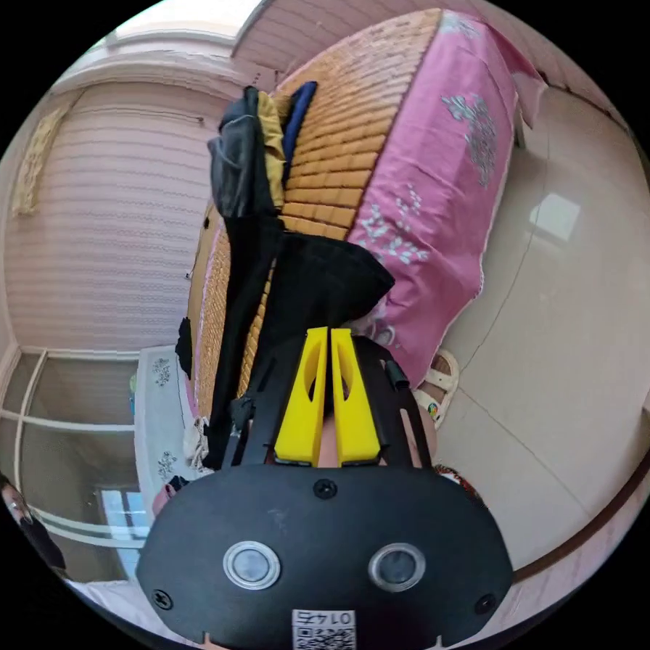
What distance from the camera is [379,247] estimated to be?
0.195 meters

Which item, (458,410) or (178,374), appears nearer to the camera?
(458,410)

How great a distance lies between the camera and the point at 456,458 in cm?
51.6

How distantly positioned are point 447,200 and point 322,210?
15.3 centimetres

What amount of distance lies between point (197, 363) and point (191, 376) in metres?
0.467

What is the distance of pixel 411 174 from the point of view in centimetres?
16.3

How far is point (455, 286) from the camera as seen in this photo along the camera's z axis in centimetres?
25.1

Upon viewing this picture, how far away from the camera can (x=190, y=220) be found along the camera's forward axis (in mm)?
1464

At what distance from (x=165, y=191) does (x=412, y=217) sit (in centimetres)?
204.6

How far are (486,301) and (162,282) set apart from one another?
233.6cm

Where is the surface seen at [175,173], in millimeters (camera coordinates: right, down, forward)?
(-1262, -1280, 1166)

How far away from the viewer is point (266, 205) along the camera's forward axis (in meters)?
0.323

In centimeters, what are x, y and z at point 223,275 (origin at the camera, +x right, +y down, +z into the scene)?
(-35.3, -17.3, 64.9)

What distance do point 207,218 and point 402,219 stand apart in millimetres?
1460

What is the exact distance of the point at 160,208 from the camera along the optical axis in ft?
4.113

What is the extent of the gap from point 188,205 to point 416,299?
6.650 ft

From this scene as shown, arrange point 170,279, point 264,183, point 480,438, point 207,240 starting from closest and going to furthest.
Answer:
point 264,183
point 480,438
point 207,240
point 170,279

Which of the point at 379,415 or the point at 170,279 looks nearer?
the point at 379,415

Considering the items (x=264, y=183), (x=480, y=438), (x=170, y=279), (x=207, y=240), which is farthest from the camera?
(x=170, y=279)

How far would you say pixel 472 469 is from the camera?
46.8 centimetres

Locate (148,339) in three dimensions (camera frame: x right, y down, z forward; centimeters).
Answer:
(-187.8, 13.7, 169.3)

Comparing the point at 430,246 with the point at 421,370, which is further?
the point at 421,370

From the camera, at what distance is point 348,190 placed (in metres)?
0.210
